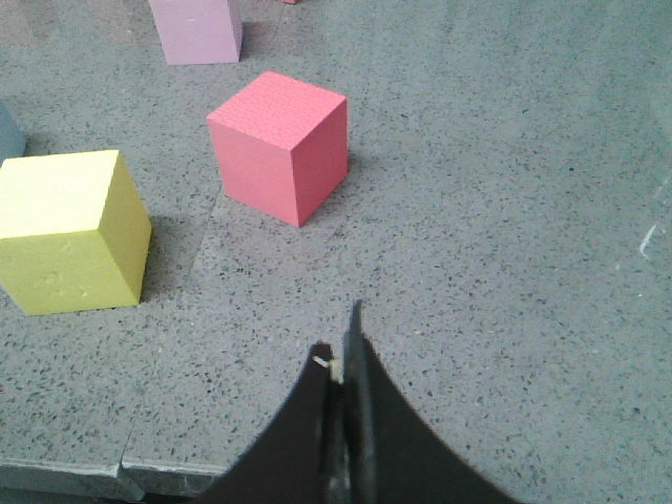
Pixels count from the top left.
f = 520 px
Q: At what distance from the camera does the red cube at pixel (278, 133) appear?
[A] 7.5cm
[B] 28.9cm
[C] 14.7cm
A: [B] 28.9cm
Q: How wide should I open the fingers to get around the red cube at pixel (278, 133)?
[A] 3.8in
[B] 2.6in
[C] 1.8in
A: [A] 3.8in
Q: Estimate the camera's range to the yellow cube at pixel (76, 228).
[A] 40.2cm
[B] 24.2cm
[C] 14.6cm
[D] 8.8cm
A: [B] 24.2cm
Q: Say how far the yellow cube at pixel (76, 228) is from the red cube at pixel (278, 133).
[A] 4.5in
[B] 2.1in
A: [A] 4.5in
